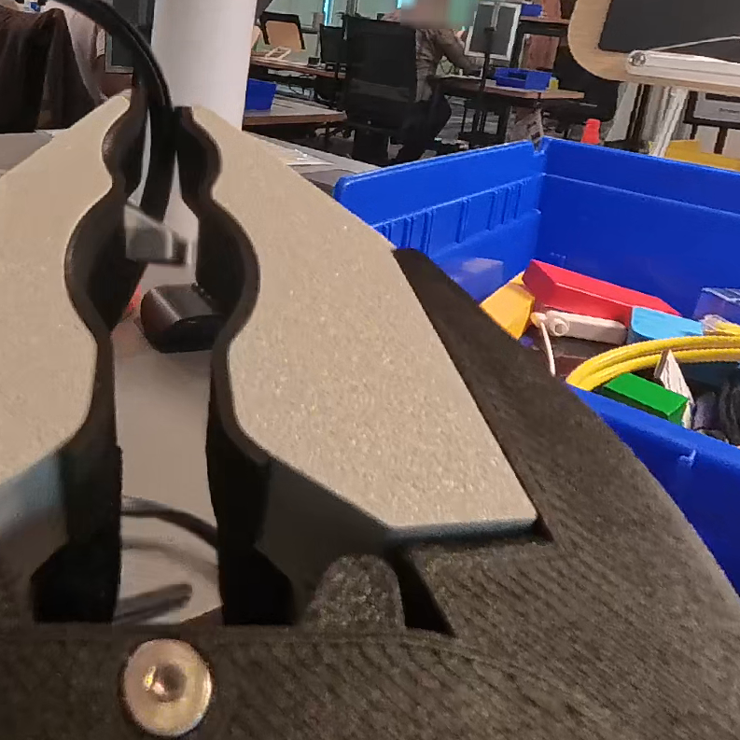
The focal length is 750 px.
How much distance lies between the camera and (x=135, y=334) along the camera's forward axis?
15.08 inches

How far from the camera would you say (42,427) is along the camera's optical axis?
0.070 meters

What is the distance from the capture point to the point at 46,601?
0.214 metres

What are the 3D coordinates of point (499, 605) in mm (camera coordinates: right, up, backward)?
(9, -17, -71)

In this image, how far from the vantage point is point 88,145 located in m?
0.104

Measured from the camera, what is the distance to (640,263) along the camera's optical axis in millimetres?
544

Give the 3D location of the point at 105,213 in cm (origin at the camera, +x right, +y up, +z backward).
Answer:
(-3.5, 2.1, -9.5)

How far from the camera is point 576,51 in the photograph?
2.305 feet

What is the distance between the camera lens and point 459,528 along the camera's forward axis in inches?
2.94

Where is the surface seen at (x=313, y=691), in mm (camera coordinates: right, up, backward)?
(-5, -20, -58)

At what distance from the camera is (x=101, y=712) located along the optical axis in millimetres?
54

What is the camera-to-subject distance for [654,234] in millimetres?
534
